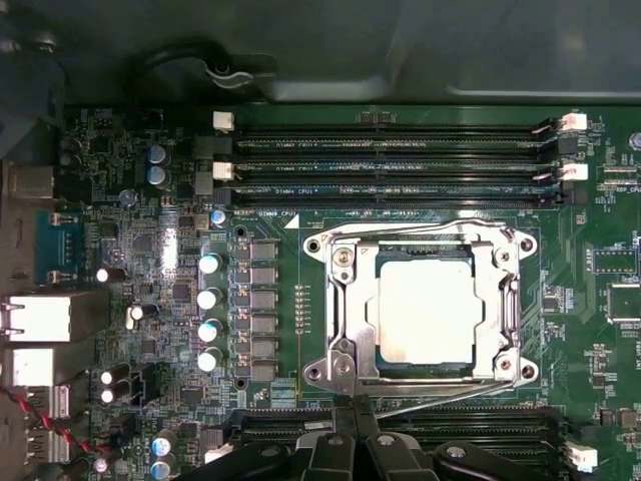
[request] How far is the cpu cover at (x=346, y=312) to the spot at pixel (x=576, y=369)?
[reply] Roughly 11 cm.
[request] What's the distance from my viewpoint to the spot at pixel (x=576, y=369)?
[reply] The spot at pixel (x=576, y=369) sits about 17 cm away.
[request] What is the distance between the camera and the cpu cover at (x=346, y=312)?
[reply] Somewhere near 17 cm.
[request] what depth is the spot at pixel (x=437, y=400) at
[reply] It's roughly 17 cm from the lens.
[request] The spot at pixel (x=369, y=52) — depth?
[reply] It's 14 cm away.
[request] Can you estimate how far the spot at pixel (x=611, y=65) is from the spot at pixel (x=369, y=52)?
[reply] It's about 9 cm.
[request] From the camera, how far is the spot at pixel (x=358, y=208)?
[reply] It's about 17 cm away.
[request] How far away does the spot at pixel (x=170, y=273) sit from the point where this was shot?
[reply] It's about 17 cm away.
